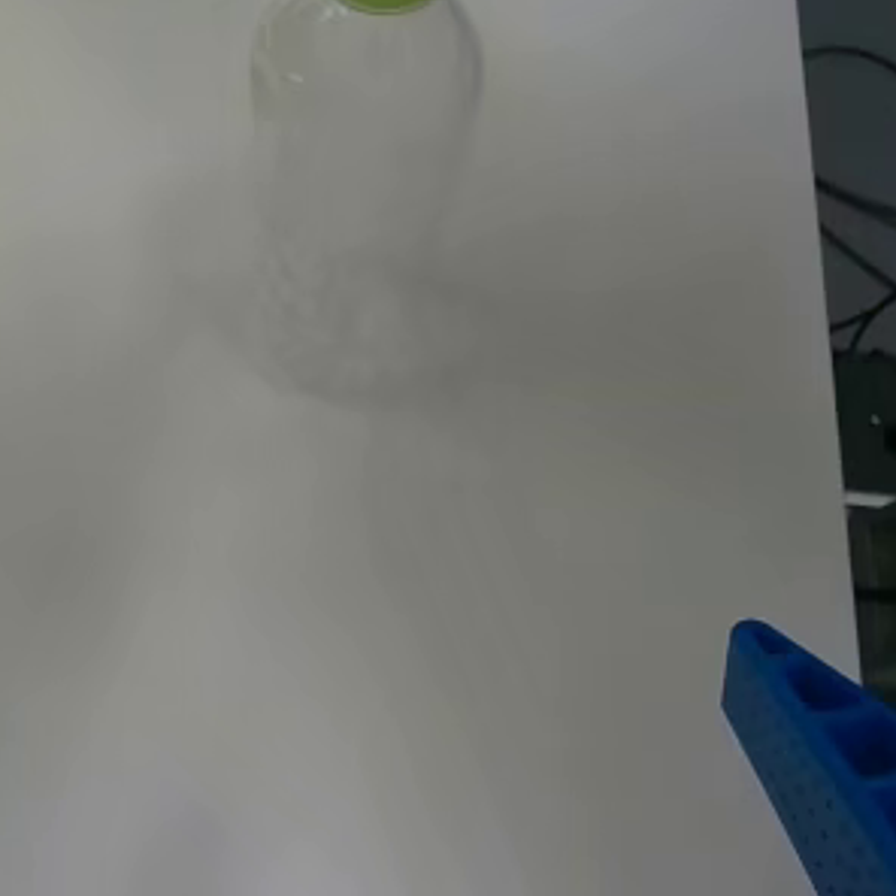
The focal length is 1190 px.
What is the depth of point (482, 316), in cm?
47.0
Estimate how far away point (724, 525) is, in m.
0.432
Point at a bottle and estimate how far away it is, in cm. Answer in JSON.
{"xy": [364, 95], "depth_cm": 31.1}
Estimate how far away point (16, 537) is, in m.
0.418
